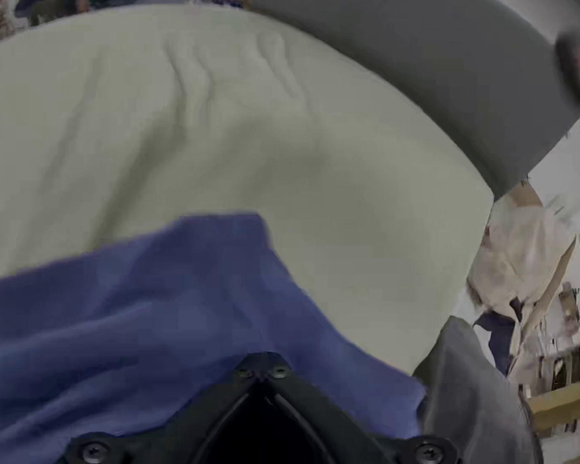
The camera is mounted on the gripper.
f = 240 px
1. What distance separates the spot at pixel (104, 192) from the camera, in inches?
I'd estimate 5.0in.
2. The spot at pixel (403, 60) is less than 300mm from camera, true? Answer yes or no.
no
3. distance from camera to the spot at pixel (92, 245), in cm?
That's 11.1cm.
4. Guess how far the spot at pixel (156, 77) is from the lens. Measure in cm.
The depth is 22.4cm.
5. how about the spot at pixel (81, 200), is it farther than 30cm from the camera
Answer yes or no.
no
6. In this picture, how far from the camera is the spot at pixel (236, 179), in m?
The depth is 0.182m.
